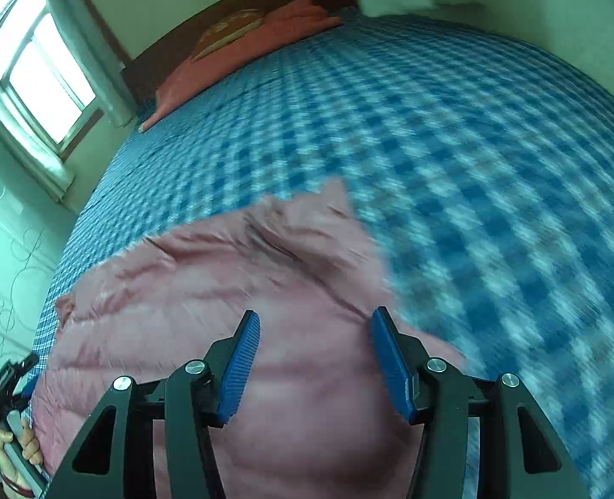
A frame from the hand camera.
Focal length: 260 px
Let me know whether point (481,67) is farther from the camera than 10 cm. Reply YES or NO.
YES
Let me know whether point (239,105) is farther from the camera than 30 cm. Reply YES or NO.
YES
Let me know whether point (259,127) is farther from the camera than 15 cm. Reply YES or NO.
YES
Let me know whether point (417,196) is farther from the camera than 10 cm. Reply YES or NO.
YES
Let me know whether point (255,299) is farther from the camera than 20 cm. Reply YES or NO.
NO
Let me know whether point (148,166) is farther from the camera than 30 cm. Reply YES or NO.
YES
